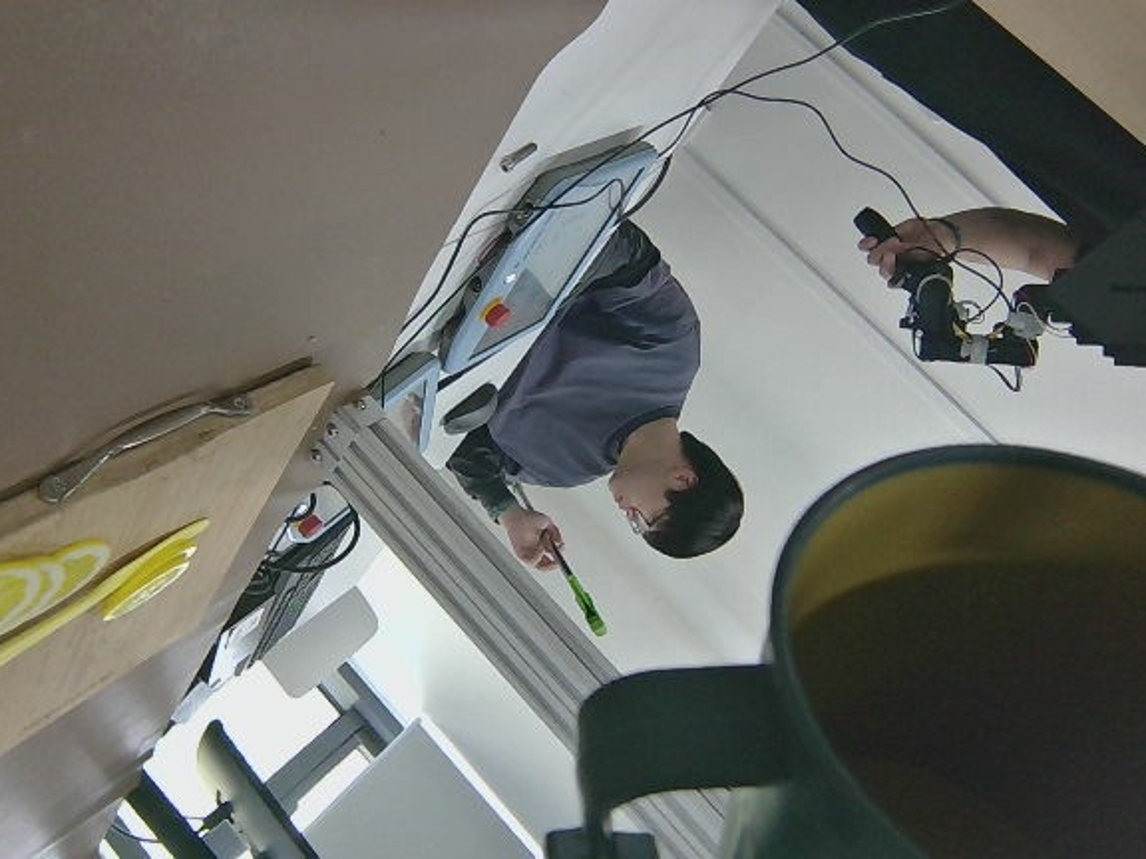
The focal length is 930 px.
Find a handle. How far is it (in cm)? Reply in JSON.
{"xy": [58, 486], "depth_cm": 41.8}
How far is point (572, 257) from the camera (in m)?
1.11
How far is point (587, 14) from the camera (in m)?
0.46
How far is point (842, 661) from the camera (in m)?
0.18
